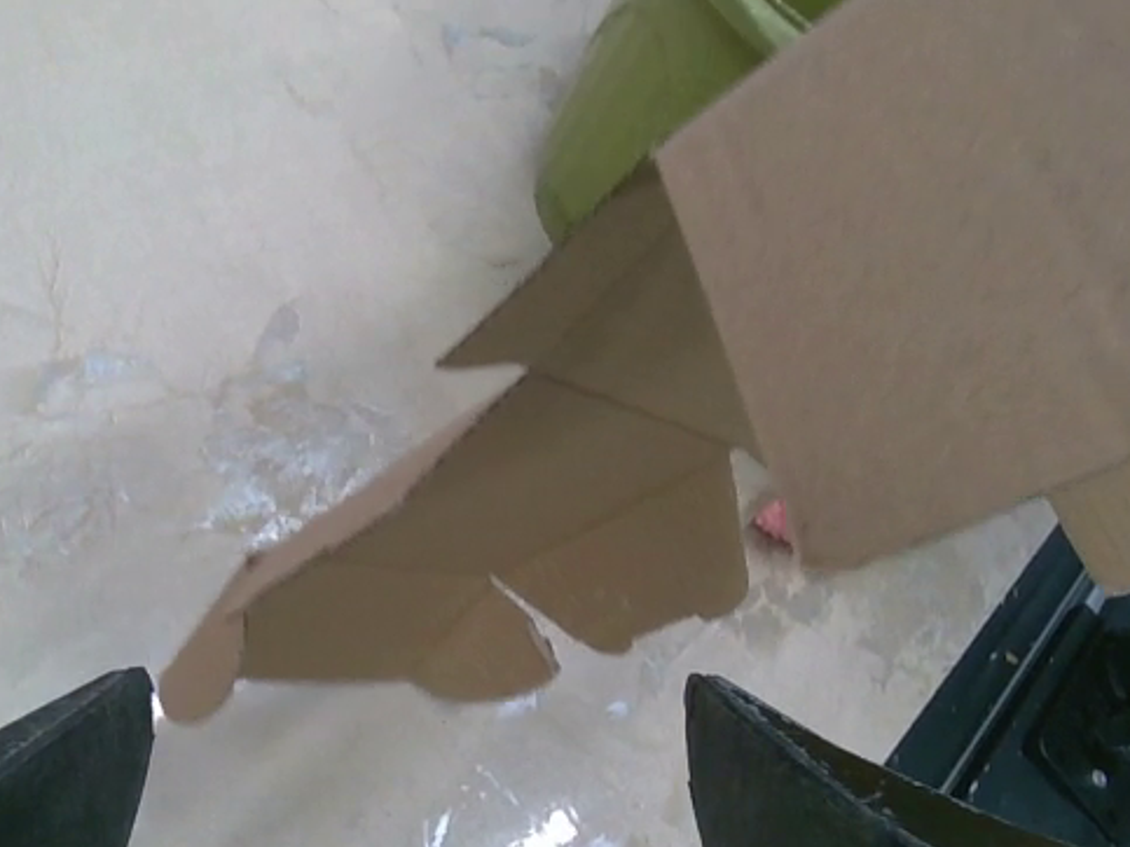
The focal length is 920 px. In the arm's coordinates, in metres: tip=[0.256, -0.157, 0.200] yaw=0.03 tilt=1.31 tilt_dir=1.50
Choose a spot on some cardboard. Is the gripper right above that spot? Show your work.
Cardboard: pixel (899, 277)
Where the gripper would land: (229, 840)
Offset right in the picture ≈ 0.027 m
Offset up in the picture ≈ 0.027 m
Picture right, in the arm's axes = (cos(yaw), sin(yaw)) = (cos(0.03), sin(0.03)) = (1.000, 0.030)
Picture up, in the arm's axes = (-sin(yaw), cos(yaw)) = (-0.030, 1.000)
Move = offset right * picture right + offset up * picture up = 0.027 * (1.000, 0.030) + 0.027 * (-0.030, 1.000) = (0.026, 0.028) m
New position = tip + move = (0.256, -0.157) + (0.026, 0.028) = (0.282, -0.129) m
Distance to move = sqrt(0.026^2 + 0.028^2) = 0.038 m
Lined up (within 0.02 m)? 0.038 >= 0.02, so no
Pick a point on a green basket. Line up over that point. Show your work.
Green basket: pixel (679, 36)
Where the gripper would land: (229, 840)
Offset right in the picture ≈ 0.127 m
Offset up in the picture ≈ 0.304 m
Picture right, in the arm's axes = (cos(yaw), sin(yaw)) = (cos(0.03), sin(0.03)) = (1.000, 0.030)
Picture up, in the arm's axes = (-sin(yaw), cos(yaw)) = (-0.030, 1.000)
Move = offset right * picture right + offset up * picture up = 0.127 * (1.000, 0.030) + 0.304 * (-0.030, 1.000) = (0.118, 0.308) m
New position = tip + move = (0.256, -0.157) + (0.118, 0.308) = (0.374, 0.151) m
Distance to move = sqrt(0.118^2 + 0.308^2) = 0.330 m
Already lined up (within 0.02 m)? 0.330 >= 0.02, so no
